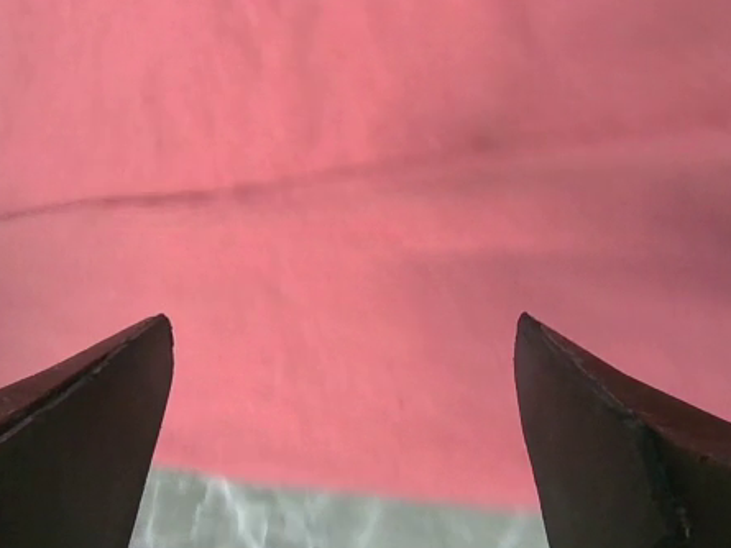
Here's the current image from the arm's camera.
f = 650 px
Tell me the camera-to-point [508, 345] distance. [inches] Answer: Around 8.5 in.
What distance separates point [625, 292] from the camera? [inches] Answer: Around 7.7 in.
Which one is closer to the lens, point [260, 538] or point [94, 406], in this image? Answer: Point [94, 406].
